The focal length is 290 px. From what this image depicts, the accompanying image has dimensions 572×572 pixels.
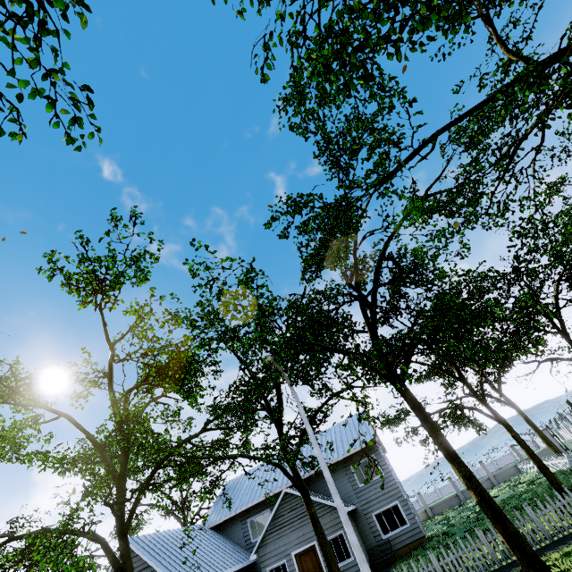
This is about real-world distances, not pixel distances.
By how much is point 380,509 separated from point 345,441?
4.87 metres

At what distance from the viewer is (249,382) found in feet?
42.2

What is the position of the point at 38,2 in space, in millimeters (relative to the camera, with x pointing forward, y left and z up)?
(3000, 2592, 2977)

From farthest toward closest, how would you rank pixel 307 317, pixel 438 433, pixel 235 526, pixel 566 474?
pixel 235 526 > pixel 566 474 > pixel 307 317 > pixel 438 433

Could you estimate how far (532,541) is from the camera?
10250mm

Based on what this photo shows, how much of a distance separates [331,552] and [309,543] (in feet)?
17.8

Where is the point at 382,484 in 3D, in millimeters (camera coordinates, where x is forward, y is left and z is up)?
(5914, -2005, -4112)

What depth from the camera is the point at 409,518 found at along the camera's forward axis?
18.9 metres

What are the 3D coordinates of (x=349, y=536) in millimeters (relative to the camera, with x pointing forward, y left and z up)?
(9055, -2023, -7937)

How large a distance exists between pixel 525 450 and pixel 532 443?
46334mm

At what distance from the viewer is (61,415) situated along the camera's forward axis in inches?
509

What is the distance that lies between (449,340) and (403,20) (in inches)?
348

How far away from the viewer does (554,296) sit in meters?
14.3

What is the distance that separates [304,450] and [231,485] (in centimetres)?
808

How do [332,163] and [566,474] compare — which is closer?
[332,163]

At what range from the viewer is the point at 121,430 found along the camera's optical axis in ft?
42.2

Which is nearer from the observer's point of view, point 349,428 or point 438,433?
point 438,433

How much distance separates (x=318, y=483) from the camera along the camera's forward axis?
21.7 m

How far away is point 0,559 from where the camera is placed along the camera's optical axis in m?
9.07

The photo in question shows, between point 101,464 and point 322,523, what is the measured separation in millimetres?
13643

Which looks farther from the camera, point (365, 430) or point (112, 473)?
point (365, 430)

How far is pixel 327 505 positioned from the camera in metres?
18.4

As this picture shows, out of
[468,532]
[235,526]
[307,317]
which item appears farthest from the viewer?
[235,526]
